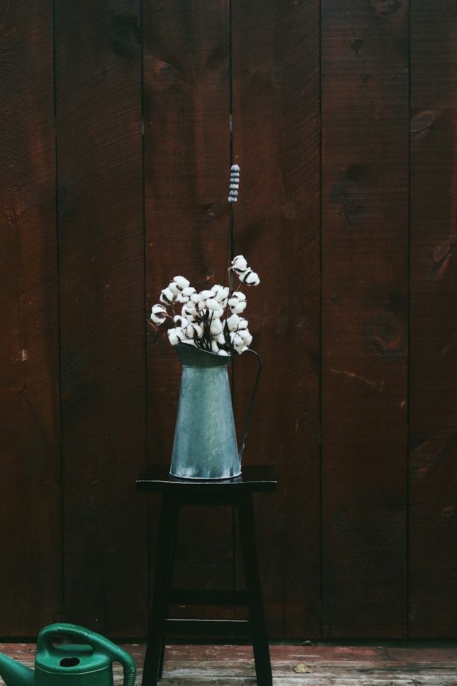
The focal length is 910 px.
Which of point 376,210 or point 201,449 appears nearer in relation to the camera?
point 201,449

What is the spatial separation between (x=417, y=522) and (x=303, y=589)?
1.16 feet

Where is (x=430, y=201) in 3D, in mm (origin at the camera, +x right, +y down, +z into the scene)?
(527, -371, 2398)

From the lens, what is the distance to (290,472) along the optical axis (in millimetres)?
2428

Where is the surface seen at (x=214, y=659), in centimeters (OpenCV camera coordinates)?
(-4, 83, 238)

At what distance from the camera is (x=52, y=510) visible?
2.42 m

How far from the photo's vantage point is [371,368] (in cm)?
241

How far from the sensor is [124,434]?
2412 mm

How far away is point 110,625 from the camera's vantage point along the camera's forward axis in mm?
2440

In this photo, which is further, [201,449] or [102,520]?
[102,520]

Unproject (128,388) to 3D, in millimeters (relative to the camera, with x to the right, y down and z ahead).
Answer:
(-266, 123, 2406)

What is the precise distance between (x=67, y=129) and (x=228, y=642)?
1.43m

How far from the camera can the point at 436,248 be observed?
7.89ft

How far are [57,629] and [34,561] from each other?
57 cm

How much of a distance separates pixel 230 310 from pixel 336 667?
3.13 ft

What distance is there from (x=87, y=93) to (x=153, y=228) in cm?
39

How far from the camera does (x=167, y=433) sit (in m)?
2.41

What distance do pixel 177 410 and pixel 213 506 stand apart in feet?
0.90

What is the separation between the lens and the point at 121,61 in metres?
2.36

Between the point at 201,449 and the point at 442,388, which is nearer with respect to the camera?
the point at 201,449

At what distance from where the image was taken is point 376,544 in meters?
2.44
